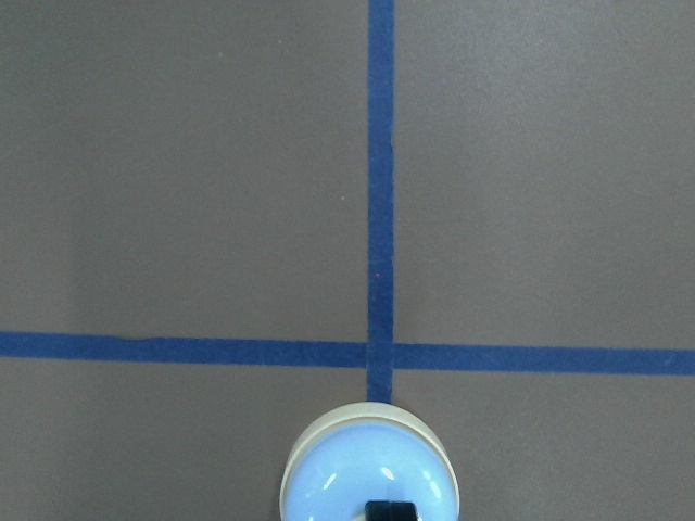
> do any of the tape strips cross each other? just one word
yes
> The spot at column 349, row 478 is how far from the camera (centimetres)? No need to be exact.
The spot at column 349, row 478 sits about 17 cm away.
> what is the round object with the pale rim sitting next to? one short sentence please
it's next to the lower end of a strip of blue tape.
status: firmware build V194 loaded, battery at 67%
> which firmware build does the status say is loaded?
build V194
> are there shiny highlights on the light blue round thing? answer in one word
yes
> depth from camera for pixel column 481, row 121
In centimetres, please. No need to be exact.
Looks like 19 cm.
> Compute the norm of the vector from pixel column 126, row 405 to the spot at column 349, row 478. In centimetres, please. No need to be exact.
Around 9 cm, point to point.
